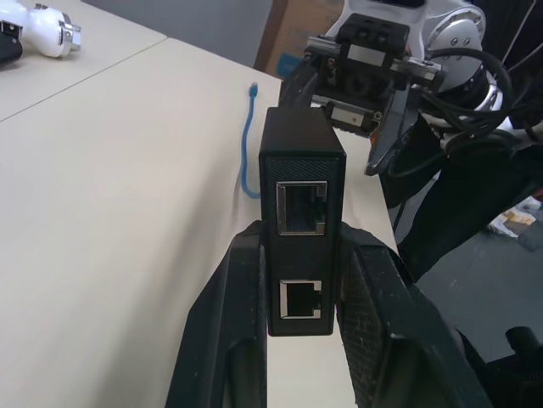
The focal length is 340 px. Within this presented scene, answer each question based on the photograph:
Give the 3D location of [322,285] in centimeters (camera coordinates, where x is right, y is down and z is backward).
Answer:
(1.3, 2.1, -8.7)

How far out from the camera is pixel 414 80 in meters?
0.174

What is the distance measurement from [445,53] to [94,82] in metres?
0.366

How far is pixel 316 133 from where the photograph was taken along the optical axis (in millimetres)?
90

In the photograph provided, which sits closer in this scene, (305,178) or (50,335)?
(305,178)

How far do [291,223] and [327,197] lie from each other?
0.036 feet

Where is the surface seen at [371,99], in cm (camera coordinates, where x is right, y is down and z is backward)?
(5.4, -5.8, -18.2)

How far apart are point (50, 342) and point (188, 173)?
0.589 ft

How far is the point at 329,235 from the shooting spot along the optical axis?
0.275 ft

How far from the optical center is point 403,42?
0.165 m

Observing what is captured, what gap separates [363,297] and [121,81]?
43.6 centimetres

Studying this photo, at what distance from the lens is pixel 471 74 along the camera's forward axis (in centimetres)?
28.2

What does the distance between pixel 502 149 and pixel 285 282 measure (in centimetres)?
39.8

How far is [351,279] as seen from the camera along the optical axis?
0.075 m

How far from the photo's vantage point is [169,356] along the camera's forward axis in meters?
0.190

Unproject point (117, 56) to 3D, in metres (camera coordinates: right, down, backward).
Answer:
(-0.211, -0.205, -0.454)

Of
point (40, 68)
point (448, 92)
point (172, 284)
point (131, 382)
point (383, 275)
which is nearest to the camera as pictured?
point (383, 275)

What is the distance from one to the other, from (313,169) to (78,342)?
0.566 ft

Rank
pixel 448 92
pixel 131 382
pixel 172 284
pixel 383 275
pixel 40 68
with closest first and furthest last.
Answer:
pixel 383 275 < pixel 131 382 < pixel 172 284 < pixel 448 92 < pixel 40 68

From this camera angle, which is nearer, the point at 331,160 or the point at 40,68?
the point at 331,160

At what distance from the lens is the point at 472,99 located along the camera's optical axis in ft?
0.994

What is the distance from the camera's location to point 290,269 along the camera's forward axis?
0.283 feet

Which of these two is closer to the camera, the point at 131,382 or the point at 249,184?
the point at 131,382
